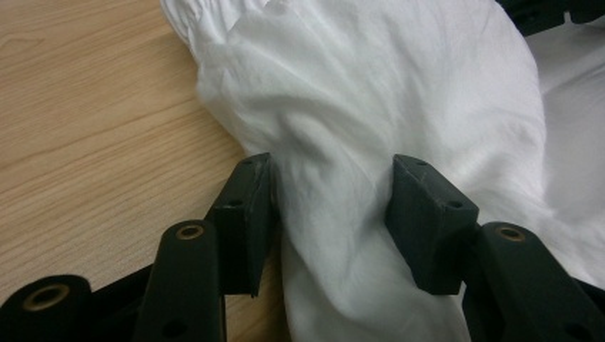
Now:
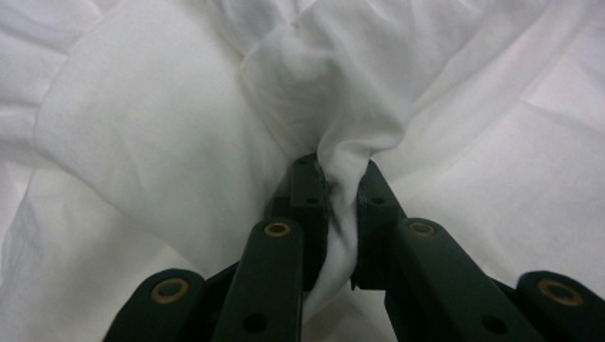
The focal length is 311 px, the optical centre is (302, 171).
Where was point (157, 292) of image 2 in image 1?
on the gripper
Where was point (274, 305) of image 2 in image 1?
on the gripper
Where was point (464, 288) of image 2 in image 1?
on the gripper
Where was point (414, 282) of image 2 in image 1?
on the gripper
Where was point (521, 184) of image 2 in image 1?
hidden
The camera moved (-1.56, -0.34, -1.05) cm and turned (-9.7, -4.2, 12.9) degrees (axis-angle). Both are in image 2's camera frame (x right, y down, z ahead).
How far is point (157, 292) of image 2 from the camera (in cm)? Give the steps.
In image 1: it moves with the camera, so can't triangulate
Depth by eye ≈ 5.8 cm
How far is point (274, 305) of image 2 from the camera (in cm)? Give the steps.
In image 1: it moves with the camera, so can't triangulate
Depth by eye ≈ 5.3 cm
